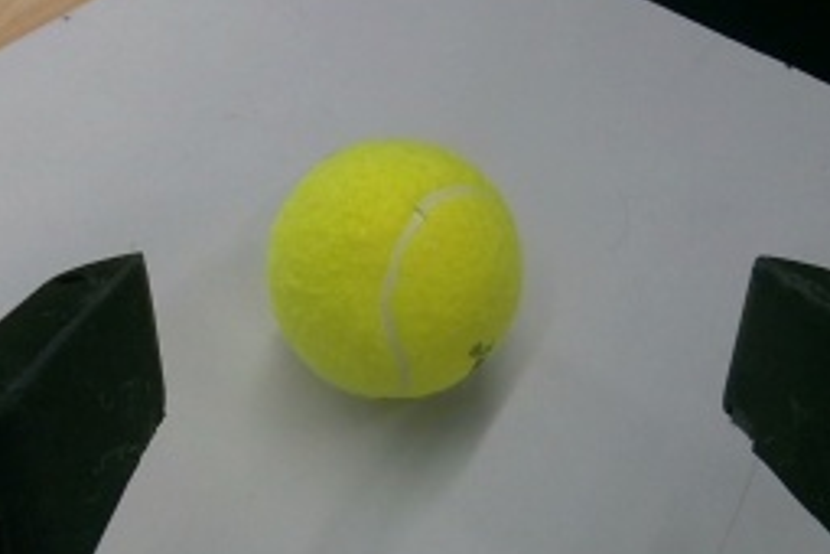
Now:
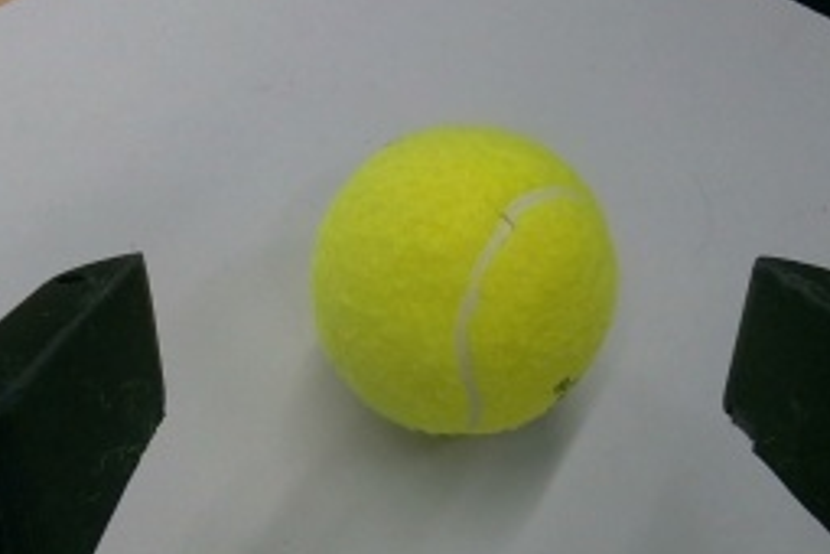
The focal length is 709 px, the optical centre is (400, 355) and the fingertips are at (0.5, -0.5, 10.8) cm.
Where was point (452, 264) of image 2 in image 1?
[375, 248]
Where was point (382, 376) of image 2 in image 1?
[324, 345]
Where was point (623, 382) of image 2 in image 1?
[548, 357]
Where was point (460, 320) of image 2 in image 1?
[384, 294]
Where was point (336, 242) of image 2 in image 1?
[284, 236]
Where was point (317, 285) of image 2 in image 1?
[271, 274]
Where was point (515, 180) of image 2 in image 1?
[428, 180]
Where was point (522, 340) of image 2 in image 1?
[435, 309]
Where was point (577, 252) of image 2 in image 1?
[480, 237]
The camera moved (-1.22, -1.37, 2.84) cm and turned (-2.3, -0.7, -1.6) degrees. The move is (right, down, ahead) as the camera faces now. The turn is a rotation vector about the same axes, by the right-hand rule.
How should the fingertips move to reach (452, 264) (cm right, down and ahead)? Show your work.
In image 1: (375, 248)
Lens distortion: small
Corrected for the turn = (375, 248) rotated by (2.3, 0.7, 1.6) degrees = (387, 218)
Disparity in x = 387 - 452 = -65 px
Pixels from centre = 387 - 400 = -13 px
Depth = (focal length · move right - pixels from centre · move ahead) / disparity = (709 · (-1.22) - (-13) · 2.84) / (-65) = (-864.98 - (-36.92)) / (-65) = -828.06 / (-65) = 12.7 cm
Right of the camera = (x - centre x) · depth / focal length = (452 - 400) · 12.7 / 709 = 0.9 cm
Down from the camera = (y - centre y) · depth / focal length = (264 - 355) · 12.7 / 709 = -1.6 cm
Offset = (right, down, depth) - fingertips = (0.9, -1.6, 12.7) - (0.5, -0.5, 10.8) = (0.4, -1.1, 1.9) cm
Is that point where the fingertips would close? no
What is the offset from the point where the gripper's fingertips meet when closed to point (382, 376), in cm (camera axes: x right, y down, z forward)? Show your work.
In image 1: (324, 345)
Lens distortion: small
Corrected for the turn = (324, 345) rotated by (2.3, 0.7, 1.6) degrees = (333, 315)
Disparity in y = 315 - 376 = -61 px
Pixels from centre = 315 - 355 = -40 px
Depth = (focal length · move down - pixels from centre · move ahead) / disparity = (709 · (-1.37) - (-40) · 2.84) / (-61) = (-971.33 - (-113.6)) / (-61) = -857.73 / (-61) = 14.1 cm
Right of the camera = (x - centre x) · depth / focal length = (382 - 400) · 14.1 / 709 = -0.4 cm
Down from the camera = (y - centre y) · depth / focal length = (376 - 355) · 14.1 / 709 = 0.4 cm
Offset = (right, down, depth) - fingertips = (-0.4, 0.4, 14.1) - (0.5, -0.5, 10.8) = (-0.9, 0.9, 3.3) cm
Is that point where the fingertips would close? no
